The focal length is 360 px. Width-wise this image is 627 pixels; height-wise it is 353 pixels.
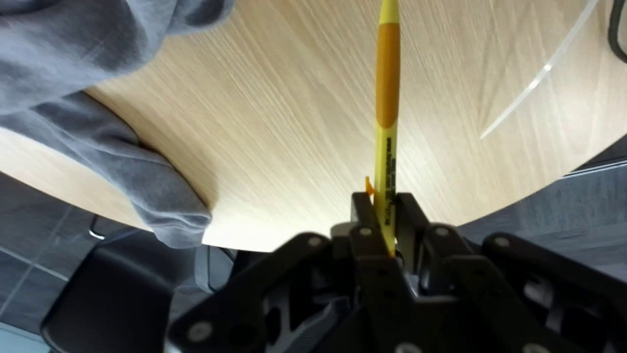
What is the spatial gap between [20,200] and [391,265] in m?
2.73

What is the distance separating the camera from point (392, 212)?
164 millimetres

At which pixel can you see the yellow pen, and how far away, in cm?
(388, 73), 14.9 cm

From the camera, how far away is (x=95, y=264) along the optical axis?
4.326ft

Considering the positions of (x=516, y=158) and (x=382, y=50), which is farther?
(x=516, y=158)

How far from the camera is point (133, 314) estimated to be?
1385mm

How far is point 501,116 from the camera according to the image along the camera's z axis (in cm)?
37.8

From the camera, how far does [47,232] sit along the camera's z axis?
7.970 ft

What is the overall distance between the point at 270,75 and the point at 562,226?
1829 mm

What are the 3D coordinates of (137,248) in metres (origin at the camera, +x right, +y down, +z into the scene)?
(-0.696, 0.277, 1.399)

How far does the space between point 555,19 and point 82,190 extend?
2.098 ft

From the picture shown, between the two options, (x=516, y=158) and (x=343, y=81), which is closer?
(x=343, y=81)

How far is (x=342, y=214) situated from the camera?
54.6 cm

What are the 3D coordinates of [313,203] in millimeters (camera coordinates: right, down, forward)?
(-5, 39, 532)

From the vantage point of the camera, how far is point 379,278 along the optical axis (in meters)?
0.10

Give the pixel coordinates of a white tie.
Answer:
(534, 83)

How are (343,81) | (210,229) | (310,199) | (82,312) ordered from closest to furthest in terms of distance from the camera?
(343,81) < (310,199) < (210,229) < (82,312)

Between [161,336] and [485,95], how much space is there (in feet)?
5.04

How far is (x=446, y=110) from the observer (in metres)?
0.38
